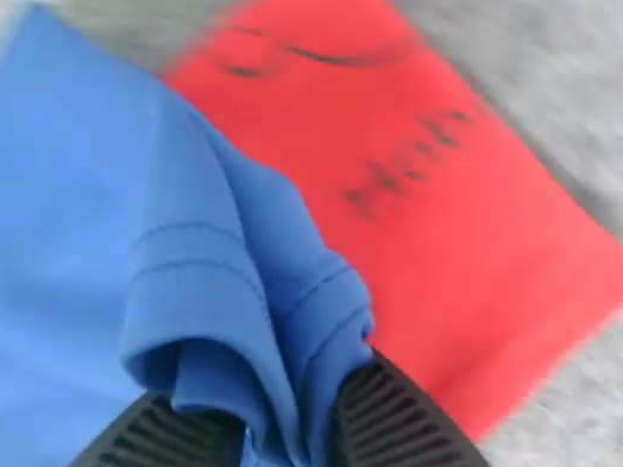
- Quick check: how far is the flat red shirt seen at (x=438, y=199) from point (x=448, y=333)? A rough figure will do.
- In the real scene, the flat red shirt seen at (x=438, y=199) and point (x=448, y=333) are separated by 5 cm, point to point.
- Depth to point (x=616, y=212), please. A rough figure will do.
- In camera coordinates, point (x=616, y=212) has a depth of 20 cm.
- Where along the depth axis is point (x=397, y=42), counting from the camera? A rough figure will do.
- Relative to the camera, point (x=397, y=42) sits at a depth of 18 cm.
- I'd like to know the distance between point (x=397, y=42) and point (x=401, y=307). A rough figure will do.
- The distance of point (x=397, y=42) from point (x=401, y=307) is about 9 cm.
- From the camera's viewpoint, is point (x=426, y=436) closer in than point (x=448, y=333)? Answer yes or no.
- Yes.
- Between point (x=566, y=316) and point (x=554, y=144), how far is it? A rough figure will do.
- The straight-line distance between point (x=554, y=144) and point (x=566, y=316) is 6 cm.
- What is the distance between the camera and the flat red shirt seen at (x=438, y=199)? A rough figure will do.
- The depth of the flat red shirt seen at (x=438, y=199) is 18 cm.
